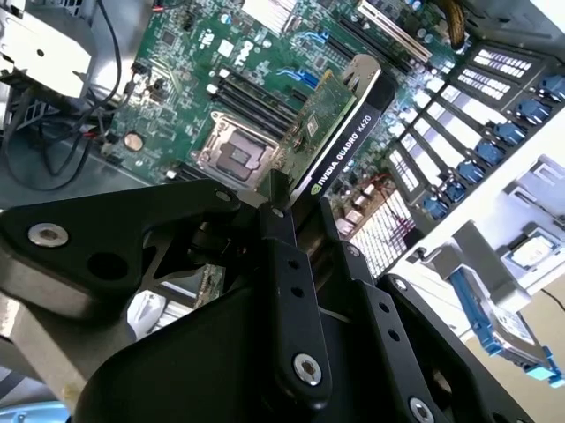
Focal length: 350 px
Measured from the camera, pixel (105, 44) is 35.8 cm away.
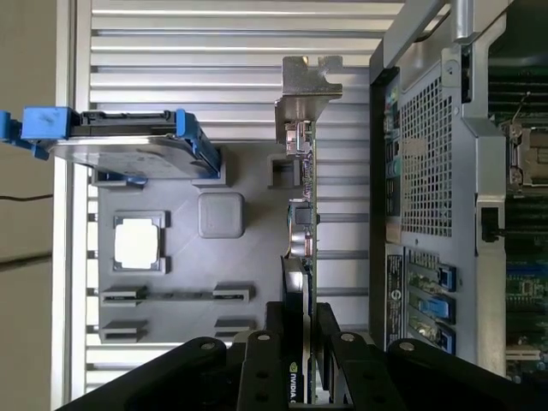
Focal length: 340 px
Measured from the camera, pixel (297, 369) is 15.3 cm away.
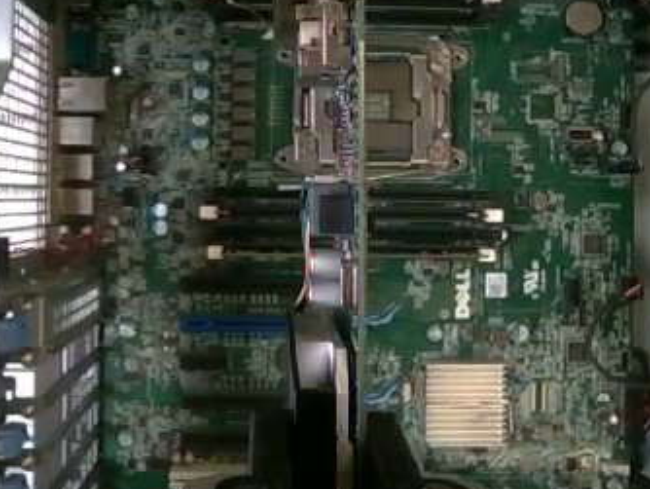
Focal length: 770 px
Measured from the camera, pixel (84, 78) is 36.9 cm away.
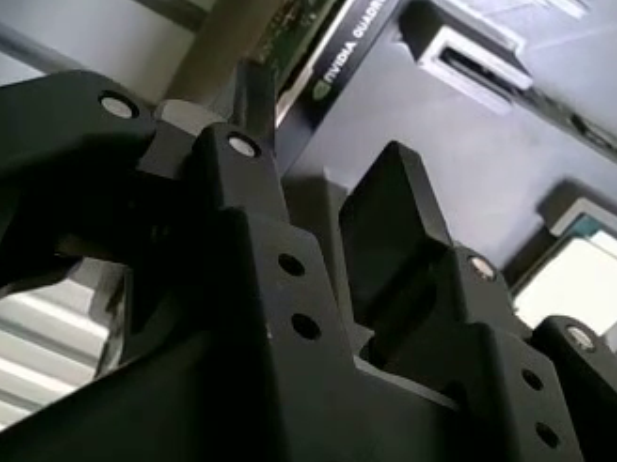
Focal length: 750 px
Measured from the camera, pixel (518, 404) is 8.8 cm away.
